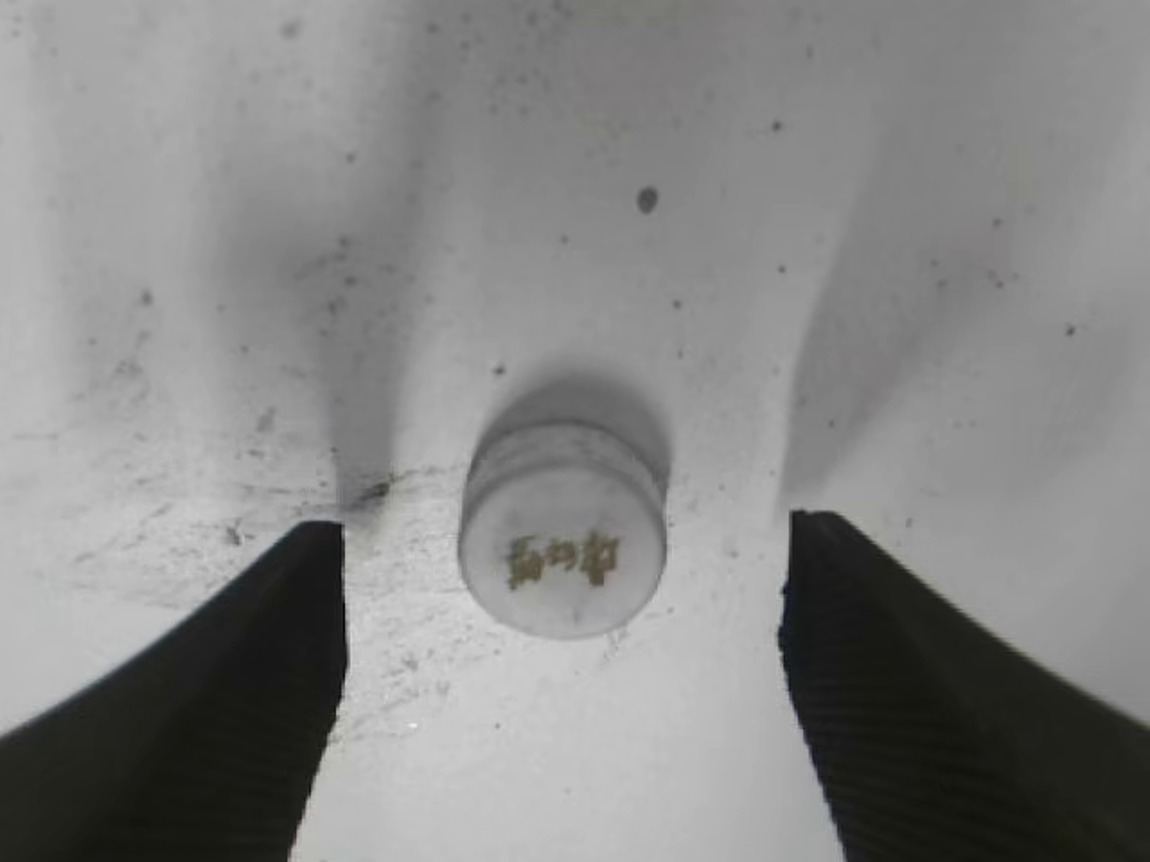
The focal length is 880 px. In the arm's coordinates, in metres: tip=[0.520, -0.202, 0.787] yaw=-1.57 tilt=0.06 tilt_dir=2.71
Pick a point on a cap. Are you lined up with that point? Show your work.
Cap: pixel (561, 528)
Spot straight below the gripper: (571, 573)
Offset right in the image ≈ -0.002 m
Offset up in the image ≈ 0.007 m
Image right, in the arm's axes = (cos(yaw), sin(yaw)) = (cos(-1.57), sin(-1.57)) = (0.001, -1.000)
Image up, in the arm's axes = (-sin(yaw), cos(yaw)) = (1.000, 0.001)
Move = offset right · image right + offset up · image up = -0.002 · (0.001, -1.000) + 0.007 · (1.000, 0.001) = (0.007, 0.002) m
New position = tip + move = (0.520, -0.202) + (0.007, 0.002) = (0.527, -0.200) m
Length of the move = √(0.007² + 0.002²) = 0.007 m
Lined up (within 0.02 m)? 0.007 < 0.02, so yes
